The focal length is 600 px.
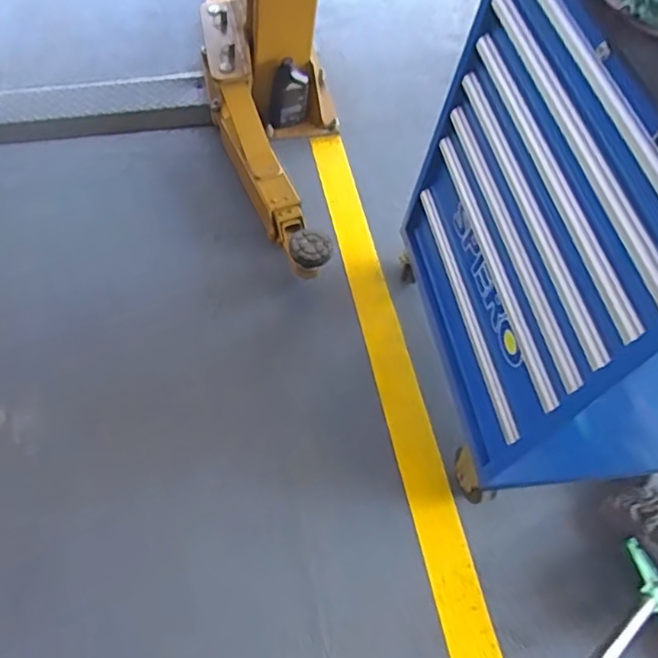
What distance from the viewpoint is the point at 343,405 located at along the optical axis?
1.50m

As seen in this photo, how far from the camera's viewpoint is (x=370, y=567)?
138.7 cm

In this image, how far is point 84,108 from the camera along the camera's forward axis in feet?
6.18

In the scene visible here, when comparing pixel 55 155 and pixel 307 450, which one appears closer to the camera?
pixel 307 450

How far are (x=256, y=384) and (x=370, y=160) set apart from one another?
2.976 ft

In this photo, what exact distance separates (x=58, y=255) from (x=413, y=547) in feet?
4.08

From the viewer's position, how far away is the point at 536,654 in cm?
134.6

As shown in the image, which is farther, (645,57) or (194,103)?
(194,103)

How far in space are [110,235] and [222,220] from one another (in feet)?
1.13

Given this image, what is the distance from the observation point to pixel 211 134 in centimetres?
194.4

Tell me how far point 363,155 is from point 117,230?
85.1cm

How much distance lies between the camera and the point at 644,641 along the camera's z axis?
4.431ft

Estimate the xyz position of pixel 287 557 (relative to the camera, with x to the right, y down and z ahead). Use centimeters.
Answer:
(-10.6, 51.8, 139.5)

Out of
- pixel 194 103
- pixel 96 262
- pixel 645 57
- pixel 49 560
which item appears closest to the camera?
pixel 645 57

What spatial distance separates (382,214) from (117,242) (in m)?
0.80

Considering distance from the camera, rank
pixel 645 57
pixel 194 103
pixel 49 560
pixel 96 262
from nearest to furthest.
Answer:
1. pixel 645 57
2. pixel 49 560
3. pixel 96 262
4. pixel 194 103

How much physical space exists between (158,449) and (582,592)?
0.97 meters

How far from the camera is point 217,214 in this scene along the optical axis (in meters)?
1.79

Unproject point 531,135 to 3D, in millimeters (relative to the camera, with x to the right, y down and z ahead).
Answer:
(328, -328, 1081)

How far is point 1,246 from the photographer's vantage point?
1658 millimetres

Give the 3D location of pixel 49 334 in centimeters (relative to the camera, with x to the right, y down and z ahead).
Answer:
(-77.9, 1.5, 157.4)

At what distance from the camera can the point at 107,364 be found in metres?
1.53
